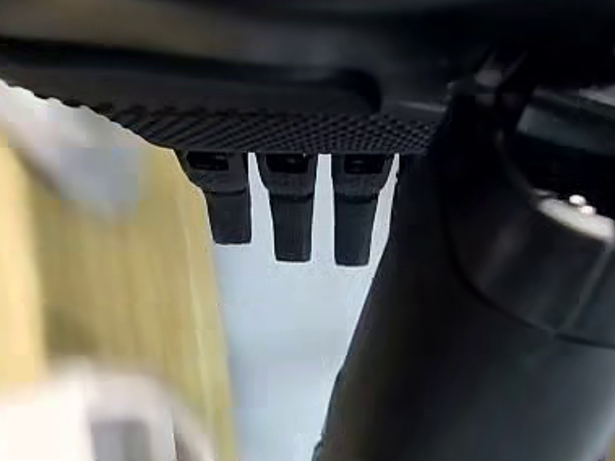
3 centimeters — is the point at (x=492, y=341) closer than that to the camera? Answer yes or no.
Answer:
no
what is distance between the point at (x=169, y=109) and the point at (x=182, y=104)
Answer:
1.0 centimeters
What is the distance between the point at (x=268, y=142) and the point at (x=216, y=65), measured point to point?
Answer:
3.2 centimeters
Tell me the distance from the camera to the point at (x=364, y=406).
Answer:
6.3 centimeters
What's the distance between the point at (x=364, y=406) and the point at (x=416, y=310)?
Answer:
1.8 centimeters
